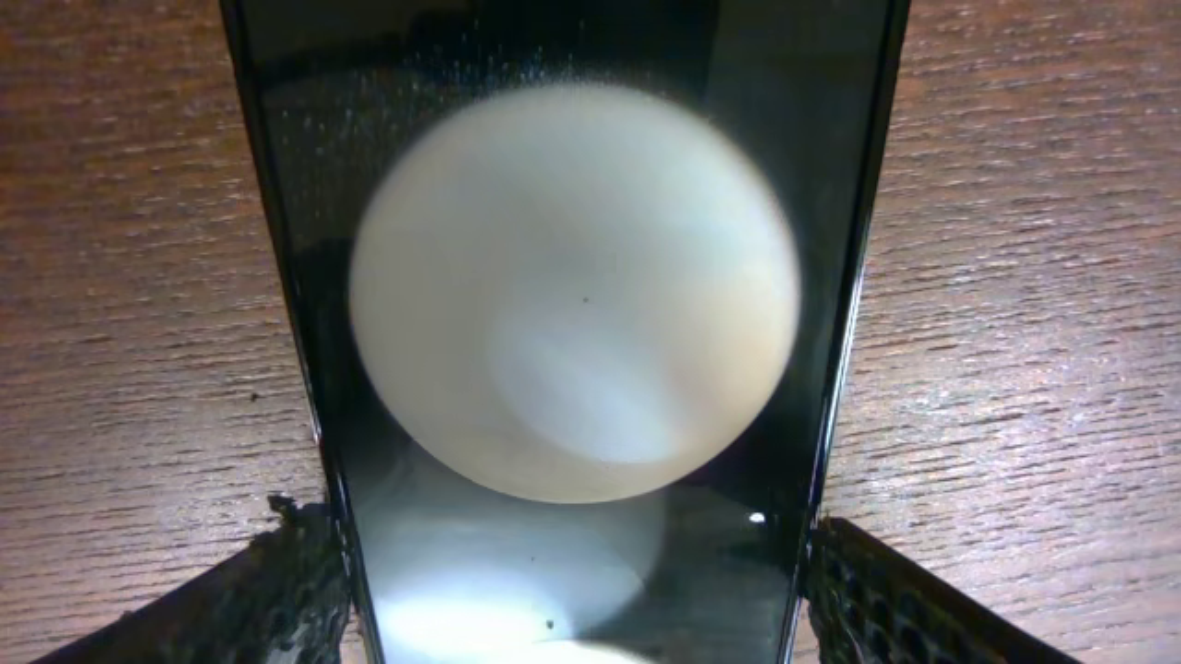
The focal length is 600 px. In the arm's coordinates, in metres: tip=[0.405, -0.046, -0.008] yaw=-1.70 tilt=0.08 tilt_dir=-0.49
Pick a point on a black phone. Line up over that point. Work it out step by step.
Black phone: pixel (654, 574)
Spot straight below the gripper: (585, 544)
Gap right in the picture ≈ 0.012 m
Gap up in the picture ≈ -0.007 m
Picture right, in the arm's axes = (cos(yaw), sin(yaw)) = (cos(-1.70), sin(-1.70)) = (-0.129, -0.992)
Picture up, in the arm's axes = (-sin(yaw), cos(yaw)) = (0.992, -0.129)
Move = gap right × picture right + gap up × picture up = 0.012 × (-0.129, -0.992) + (-0.007) × (0.992, -0.129) = (-0.008, -0.011) m
Target = tip + move = (0.405, -0.046) + (-0.008, -0.011) = (0.397, -0.057) m
Distance to move = √((-0.008)² + (-0.011)²) = 0.014 m
Lined up to begin with (within 0.02 m)? 0.014 < 0.02, so yes
